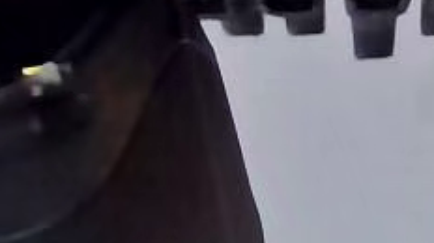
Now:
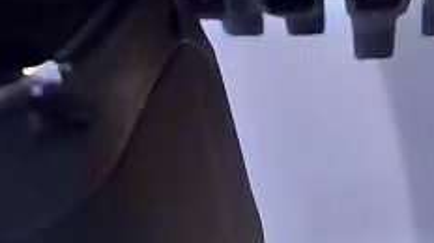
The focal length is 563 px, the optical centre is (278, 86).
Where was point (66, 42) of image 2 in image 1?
on the gripper
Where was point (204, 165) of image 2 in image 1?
on the gripper
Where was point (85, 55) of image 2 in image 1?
on the gripper
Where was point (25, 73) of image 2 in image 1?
on the gripper
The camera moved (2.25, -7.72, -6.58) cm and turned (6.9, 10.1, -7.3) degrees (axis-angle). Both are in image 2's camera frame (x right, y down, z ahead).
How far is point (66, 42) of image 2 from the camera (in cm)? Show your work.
Same point in image 1: it moves with the camera, so can't triangulate
Estimated depth ~ 6.5 cm
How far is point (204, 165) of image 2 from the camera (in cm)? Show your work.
Same point in image 1: it moves with the camera, so can't triangulate
Estimated depth ~ 7.2 cm
